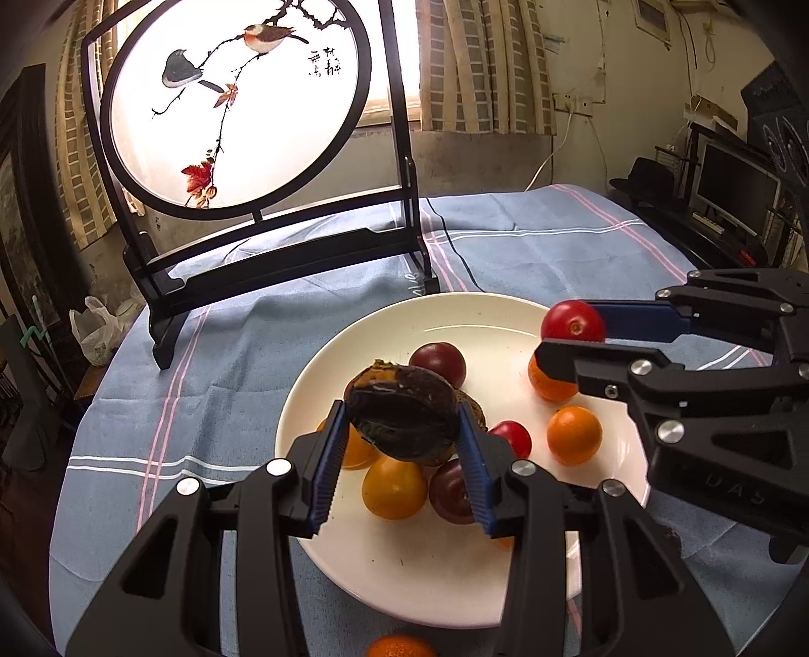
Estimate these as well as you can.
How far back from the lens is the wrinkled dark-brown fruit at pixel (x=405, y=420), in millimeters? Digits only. 98
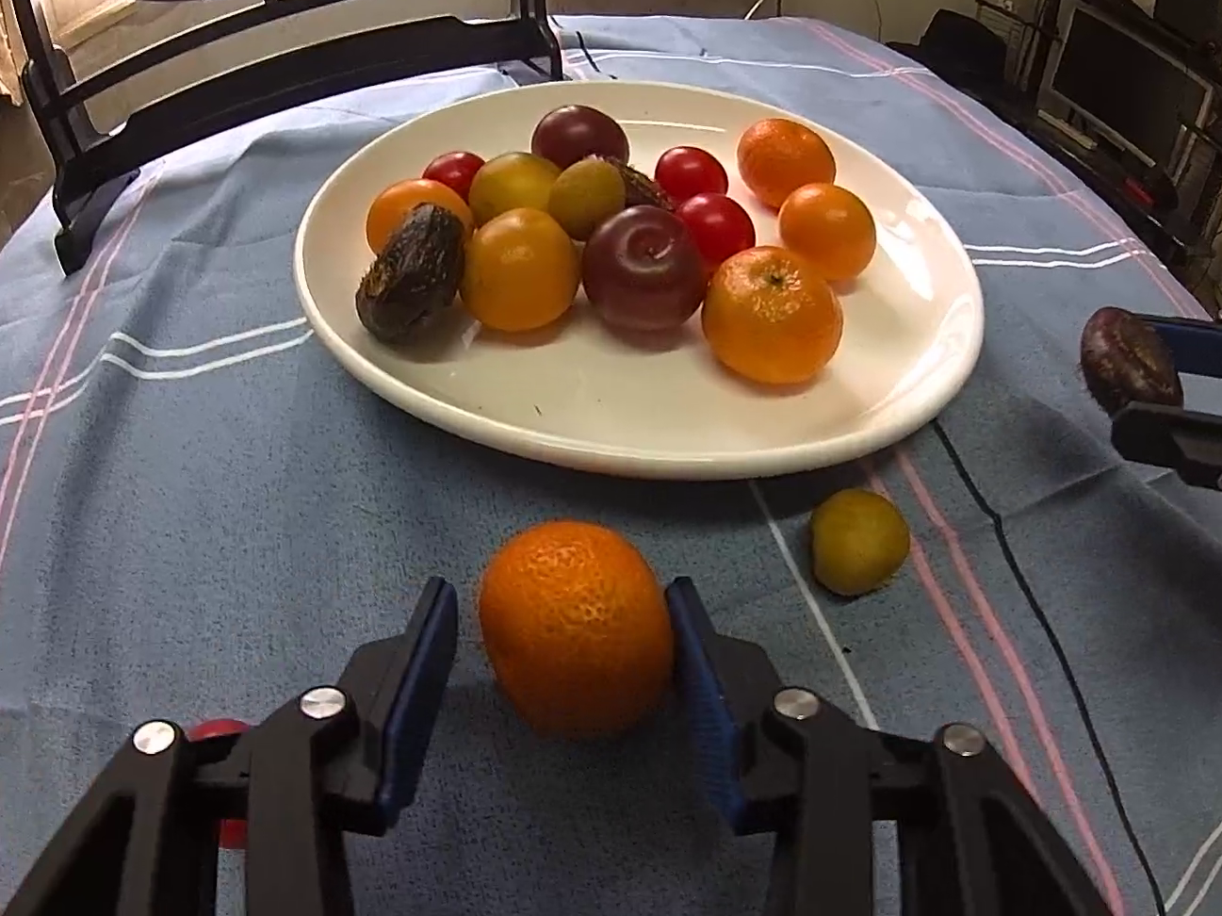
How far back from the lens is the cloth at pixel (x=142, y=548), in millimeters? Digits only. 142
